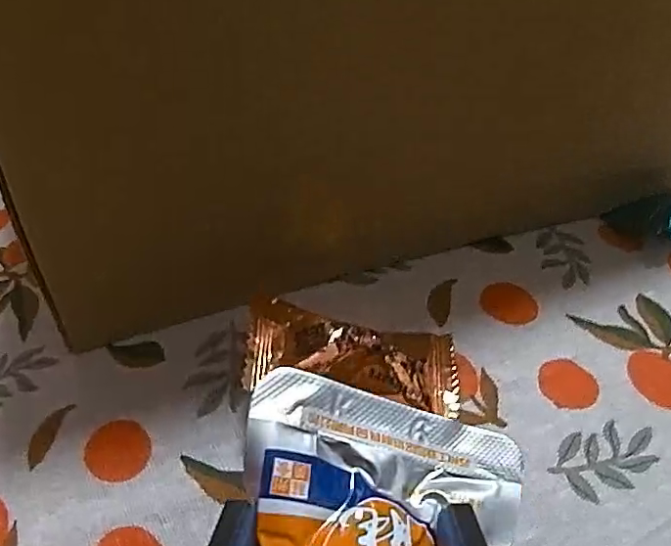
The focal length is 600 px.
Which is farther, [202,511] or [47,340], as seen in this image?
[47,340]

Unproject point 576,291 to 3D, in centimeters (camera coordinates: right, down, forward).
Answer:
(8.9, 0.5, 21.0)

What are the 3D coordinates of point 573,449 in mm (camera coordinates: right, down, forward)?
(69, 49, 158)

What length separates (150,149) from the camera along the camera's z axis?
0.153 m

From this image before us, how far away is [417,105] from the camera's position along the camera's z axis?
17.6cm

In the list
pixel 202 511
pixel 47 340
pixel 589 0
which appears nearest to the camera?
pixel 202 511

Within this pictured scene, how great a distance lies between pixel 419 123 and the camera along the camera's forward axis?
18.1 cm

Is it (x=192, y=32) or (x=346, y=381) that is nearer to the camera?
(x=192, y=32)

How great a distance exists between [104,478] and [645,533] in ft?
0.494

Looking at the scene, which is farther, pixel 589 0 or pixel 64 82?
pixel 589 0

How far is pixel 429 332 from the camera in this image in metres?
0.194

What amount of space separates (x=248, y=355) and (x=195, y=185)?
0.051 meters

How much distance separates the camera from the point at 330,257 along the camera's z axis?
0.205 meters

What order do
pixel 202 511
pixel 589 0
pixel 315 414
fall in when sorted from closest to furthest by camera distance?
pixel 315 414
pixel 202 511
pixel 589 0

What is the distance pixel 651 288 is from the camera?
21.3 centimetres

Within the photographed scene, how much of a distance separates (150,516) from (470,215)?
15.0 cm

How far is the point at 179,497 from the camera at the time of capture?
14.8 cm

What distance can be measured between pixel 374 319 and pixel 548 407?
0.208 ft

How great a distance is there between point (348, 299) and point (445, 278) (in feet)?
0.120

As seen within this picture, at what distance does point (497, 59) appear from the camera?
0.573 ft

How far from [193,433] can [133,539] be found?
0.118 feet

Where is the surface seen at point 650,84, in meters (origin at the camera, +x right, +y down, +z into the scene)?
(0.121, -0.078, 0.205)

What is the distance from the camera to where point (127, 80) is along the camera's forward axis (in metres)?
0.138
